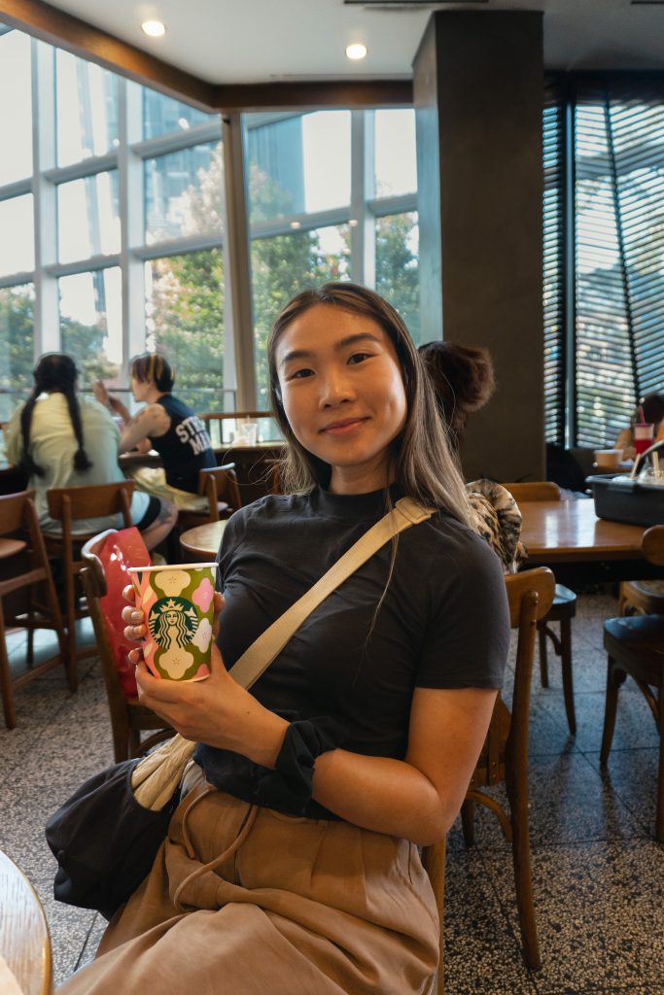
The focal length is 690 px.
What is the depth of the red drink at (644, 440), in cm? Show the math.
Endpoints: (637, 423), (639, 456)
Actual size: about 14.1 cm
Size in pixels = sqrt((639 - 637)^2 + (456 - 423)^2) = 33 px
Distance from the camera = focal length * actual size / size in pixels = 690 * 14.1 / 33 = 294.8 cm
